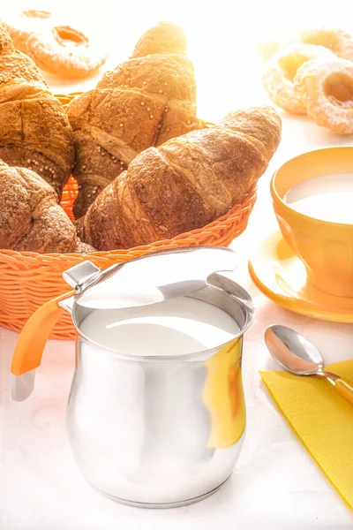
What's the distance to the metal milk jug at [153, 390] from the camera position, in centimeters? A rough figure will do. 49
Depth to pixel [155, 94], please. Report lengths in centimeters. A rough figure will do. 75
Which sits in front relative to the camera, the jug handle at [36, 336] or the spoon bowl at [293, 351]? jug handle
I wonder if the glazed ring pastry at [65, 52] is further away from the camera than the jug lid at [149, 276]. Yes.
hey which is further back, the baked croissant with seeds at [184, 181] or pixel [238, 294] baked croissant with seeds at [184, 181]
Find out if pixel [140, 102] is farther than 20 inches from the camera Yes.
